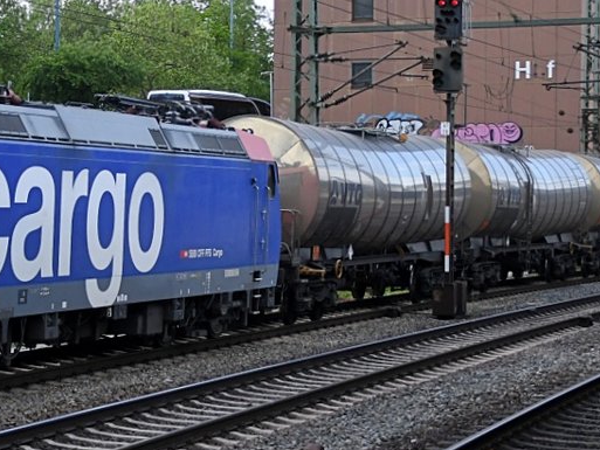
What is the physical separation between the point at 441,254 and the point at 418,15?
35.2 meters

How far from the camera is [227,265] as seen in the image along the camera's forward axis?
20.6m

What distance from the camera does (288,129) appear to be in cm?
2420

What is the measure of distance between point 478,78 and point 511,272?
23.3m

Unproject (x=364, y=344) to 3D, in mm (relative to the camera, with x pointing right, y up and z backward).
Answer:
(861, -1606, -19711)

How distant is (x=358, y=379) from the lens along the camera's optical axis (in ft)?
53.0

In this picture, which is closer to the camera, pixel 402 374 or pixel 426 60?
pixel 402 374

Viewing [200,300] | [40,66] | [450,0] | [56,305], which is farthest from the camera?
[40,66]

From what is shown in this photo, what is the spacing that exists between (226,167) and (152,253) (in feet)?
8.65

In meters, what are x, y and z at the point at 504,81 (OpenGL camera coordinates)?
(8.91, 6.29, -63.65)

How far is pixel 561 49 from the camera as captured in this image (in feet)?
211

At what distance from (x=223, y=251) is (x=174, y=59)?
58.2m

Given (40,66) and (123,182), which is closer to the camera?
(123,182)

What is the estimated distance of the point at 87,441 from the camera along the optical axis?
1235 centimetres

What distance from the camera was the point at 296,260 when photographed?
24.0m

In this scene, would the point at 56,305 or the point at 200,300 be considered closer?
the point at 56,305

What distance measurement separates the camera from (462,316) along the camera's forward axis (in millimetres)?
25876

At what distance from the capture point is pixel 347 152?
25345mm

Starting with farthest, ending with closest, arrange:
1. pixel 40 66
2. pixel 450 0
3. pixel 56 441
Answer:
pixel 40 66, pixel 450 0, pixel 56 441

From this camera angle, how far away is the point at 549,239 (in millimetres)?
37258

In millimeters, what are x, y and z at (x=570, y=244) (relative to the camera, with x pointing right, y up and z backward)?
(7056, -508, -38505)

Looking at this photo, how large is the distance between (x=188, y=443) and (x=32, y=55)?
66.5 m

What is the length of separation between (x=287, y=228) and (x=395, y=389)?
26.0 feet
